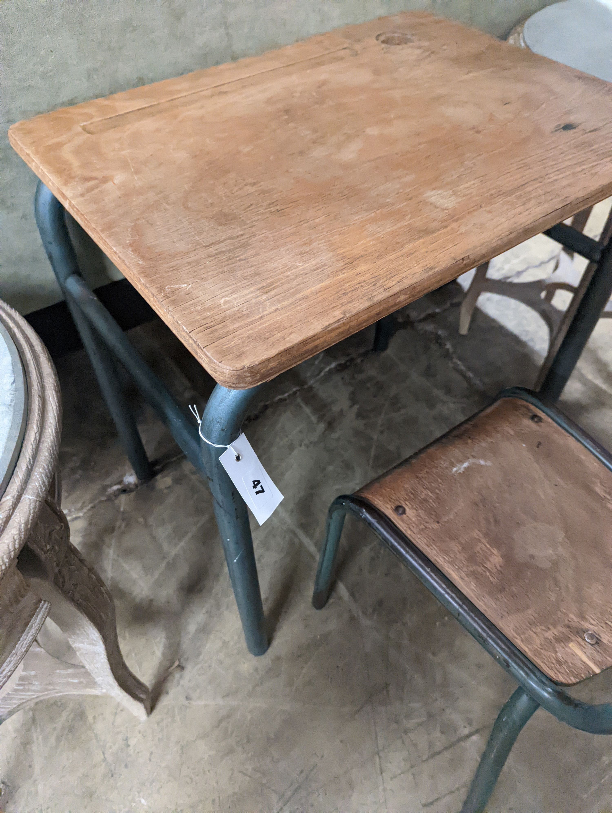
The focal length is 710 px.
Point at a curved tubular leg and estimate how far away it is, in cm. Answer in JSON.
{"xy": [85, 330], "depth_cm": 79.5}
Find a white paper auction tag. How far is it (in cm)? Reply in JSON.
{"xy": [250, 479], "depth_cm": 57.7}
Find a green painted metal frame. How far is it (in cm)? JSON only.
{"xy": [167, 410], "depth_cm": 68.6}
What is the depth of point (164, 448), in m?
1.085
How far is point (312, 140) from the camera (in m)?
0.658
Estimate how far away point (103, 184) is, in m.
0.597
